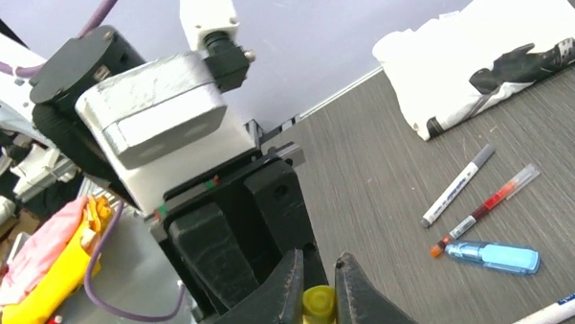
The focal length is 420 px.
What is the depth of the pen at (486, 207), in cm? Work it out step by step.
True size ≈ 14.1 cm
Edges: (431, 253), (536, 167)
Size in the image = sqrt((536 - 431)^2 + (253 - 167)^2) = 136 px
Depth = focal length * true size / size in the image = 420 * 14.1 / 136 = 43.5 cm
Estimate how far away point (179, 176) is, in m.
0.183
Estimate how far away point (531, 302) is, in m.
0.365
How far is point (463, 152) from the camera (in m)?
0.500
